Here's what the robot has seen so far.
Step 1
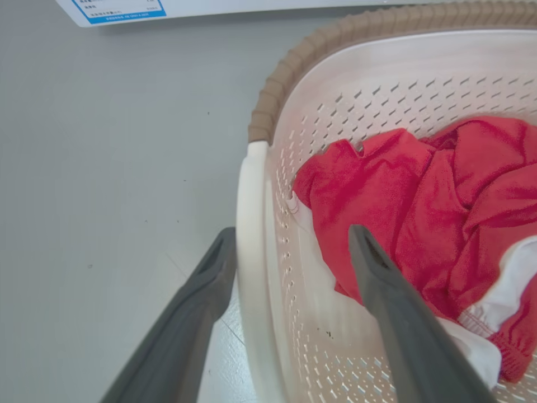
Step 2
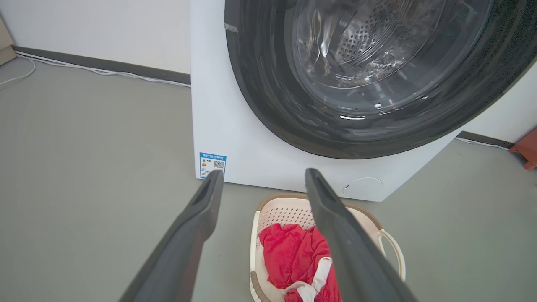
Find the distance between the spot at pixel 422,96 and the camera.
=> 377 mm
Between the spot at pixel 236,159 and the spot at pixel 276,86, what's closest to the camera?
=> the spot at pixel 276,86
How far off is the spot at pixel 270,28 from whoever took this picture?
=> 298 mm
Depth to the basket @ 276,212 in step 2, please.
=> 480 mm
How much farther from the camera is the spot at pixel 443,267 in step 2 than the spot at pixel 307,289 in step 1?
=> 335 mm
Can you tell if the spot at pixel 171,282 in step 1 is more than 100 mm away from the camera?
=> yes
